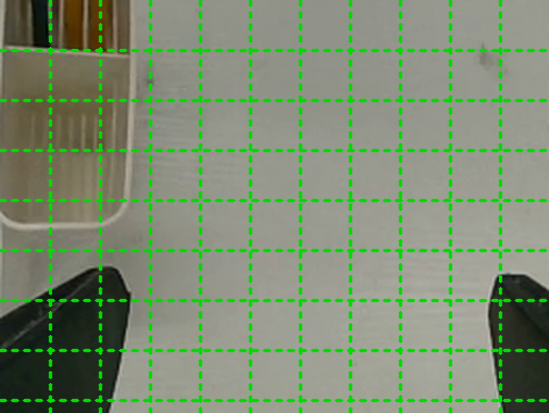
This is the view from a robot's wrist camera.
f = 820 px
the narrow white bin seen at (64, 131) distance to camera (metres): 0.388
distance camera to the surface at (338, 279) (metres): 0.431
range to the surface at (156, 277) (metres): 0.416
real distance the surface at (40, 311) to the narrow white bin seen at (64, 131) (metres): 0.278
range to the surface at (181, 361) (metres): 0.412
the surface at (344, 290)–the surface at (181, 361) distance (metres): 0.091
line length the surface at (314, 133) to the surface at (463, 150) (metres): 0.086
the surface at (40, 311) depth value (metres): 0.122
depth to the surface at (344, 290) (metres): 0.431
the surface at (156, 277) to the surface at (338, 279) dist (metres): 0.094
